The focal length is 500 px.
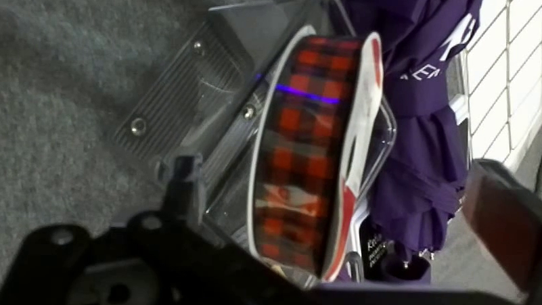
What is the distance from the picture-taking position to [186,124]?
0.821 feet

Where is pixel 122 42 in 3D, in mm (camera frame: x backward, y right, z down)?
(-212, -65, -48)

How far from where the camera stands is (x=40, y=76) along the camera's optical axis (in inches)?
7.48

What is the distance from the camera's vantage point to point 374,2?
0.888 ft

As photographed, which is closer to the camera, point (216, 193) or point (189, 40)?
point (189, 40)

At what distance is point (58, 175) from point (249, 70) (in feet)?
0.380

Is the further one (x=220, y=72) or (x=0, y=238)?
(x=220, y=72)

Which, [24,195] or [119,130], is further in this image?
[119,130]

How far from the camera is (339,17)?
11.40 inches

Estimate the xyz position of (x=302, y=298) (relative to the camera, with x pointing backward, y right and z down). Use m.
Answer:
(-0.086, 0.005, 0.025)

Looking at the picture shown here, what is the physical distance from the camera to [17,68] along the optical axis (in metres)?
0.183

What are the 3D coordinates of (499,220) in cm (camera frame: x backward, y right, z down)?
(-14.6, 6.5, 1.9)

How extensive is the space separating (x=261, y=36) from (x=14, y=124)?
0.136m

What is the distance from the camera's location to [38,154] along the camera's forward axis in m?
0.198

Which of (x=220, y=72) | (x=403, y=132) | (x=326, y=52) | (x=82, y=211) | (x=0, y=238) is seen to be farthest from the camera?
(x=403, y=132)

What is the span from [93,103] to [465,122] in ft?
1.350

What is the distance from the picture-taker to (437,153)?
32.9cm

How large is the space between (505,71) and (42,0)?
0.535 meters

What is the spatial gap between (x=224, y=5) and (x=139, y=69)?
2.27 inches

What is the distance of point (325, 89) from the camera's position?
15.8 centimetres

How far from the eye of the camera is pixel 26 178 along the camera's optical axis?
0.197 m

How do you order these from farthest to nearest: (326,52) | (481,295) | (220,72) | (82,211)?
(220,72) > (82,211) > (326,52) > (481,295)

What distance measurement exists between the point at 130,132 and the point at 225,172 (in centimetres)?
6.9
